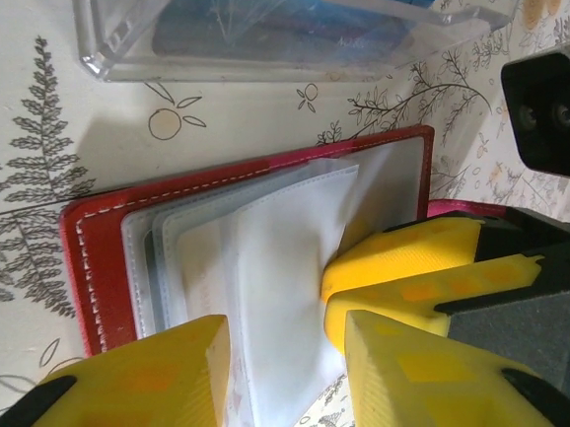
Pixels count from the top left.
For the TCP to aim directly at the red card holder near (92, 220), the required in-plane correction is 0.044 m to the left and 0.029 m up.
